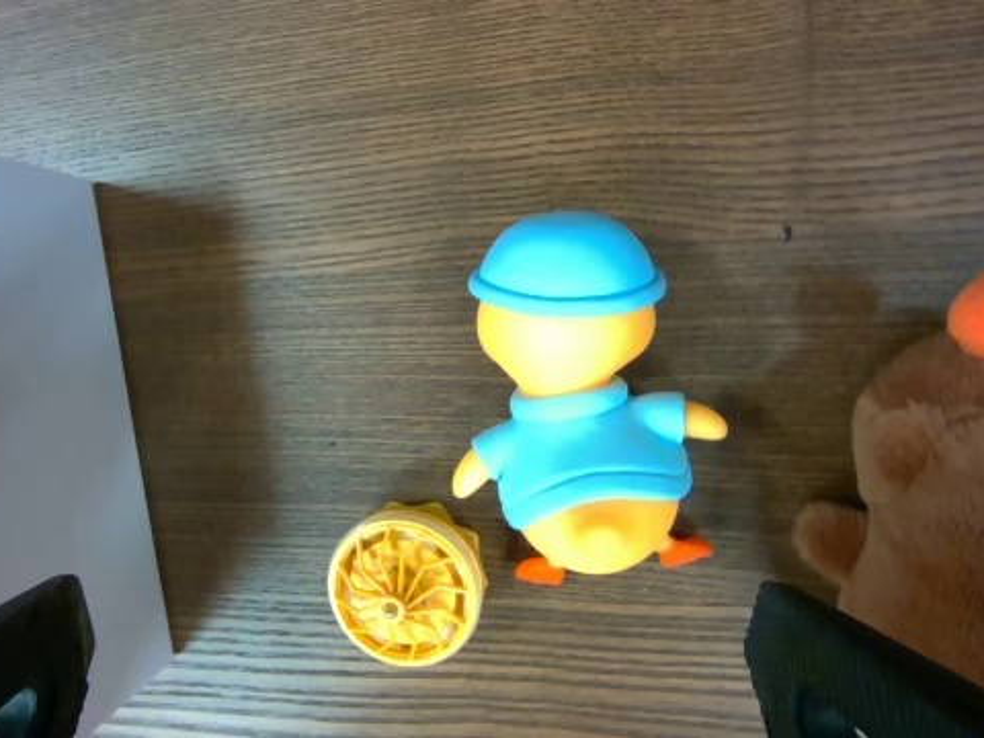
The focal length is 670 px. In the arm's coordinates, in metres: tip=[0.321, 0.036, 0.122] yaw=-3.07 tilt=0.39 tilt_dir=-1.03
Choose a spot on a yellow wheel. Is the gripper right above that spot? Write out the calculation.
Yellow wheel: at (404, 562)
Where the gripper would land: (490, 459)
Offset right in the picture ≈ -0.028 m
Offset up in the picture ≈ -0.037 m
Picture right, in the arm's axes = (cos(yaw), sin(yaw)) = (cos(-3.07), sin(-3.07)) = (-0.997, -0.072)
Picture up, in the arm's axes = (-sin(yaw), cos(yaw)) = (0.072, -0.997)
Move = offset right × picture right + offset up × picture up = -0.028 × (-0.997, -0.072) + (-0.037) × (0.072, -0.997) = (0.025, 0.039) m
Goal = tip + move = (0.321, 0.036) + (0.025, 0.039) = (0.346, 0.075) m
Length of the move = √(0.025² + 0.039²) = 0.046 m
Lined up (within 0.02 m)? 0.046 ≥ 0.02, so no
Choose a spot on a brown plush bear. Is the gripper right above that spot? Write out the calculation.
Brown plush bear: at (956, 562)
Where the gripper would land: (490, 459)
Offset right in the picture ≈ 0.106 m
Offset up in the picture ≈ -0.012 m
Picture right, in the arm's axes = (cos(yaw), sin(yaw)) = (cos(-3.07), sin(-3.07)) = (-0.997, -0.072)
Picture up, in the arm's axes = (-sin(yaw), cos(yaw)) = (0.072, -0.997)
Move = offset right × picture right + offset up × picture up = 0.106 × (-0.997, -0.072) + (-0.012) × (0.072, -0.997) = (-0.107, 0.004) m
Goal = tip + move = (0.321, 0.036) + (-0.107, 0.004) = (0.214, 0.040) m
Length of the move = √((-0.107)² + 0.004²) = 0.107 m
Lined up (within 0.02 m)? 0.107 ≥ 0.02, so no
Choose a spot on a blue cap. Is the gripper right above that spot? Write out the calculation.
Blue cap: at (568, 267)
Where the gripper would land: (490, 459)
Offset right in the picture ≈ 0.021 m
Offset up in the picture ≈ 0.055 m
Picture right, in the arm's axes = (cos(yaw), sin(yaw)) = (cos(-3.07), sin(-3.07)) = (-0.997, -0.072)
Picture up, in the arm's axes = (-sin(yaw), cos(yaw)) = (0.072, -0.997)
Move = offset right × picture right + offset up × picture up = 0.021 × (-0.997, -0.072) + 0.055 × (0.072, -0.997) = (-0.017, -0.056) m
Goal = tip + move = (0.321, 0.036) + (-0.017, -0.056) = (0.304, -0.020) m
Length of the move = √((-0.017)² + (-0.056)²) = 0.059 m
Lined up (within 0.02 m)? 0.059 ≥ 0.02, so no
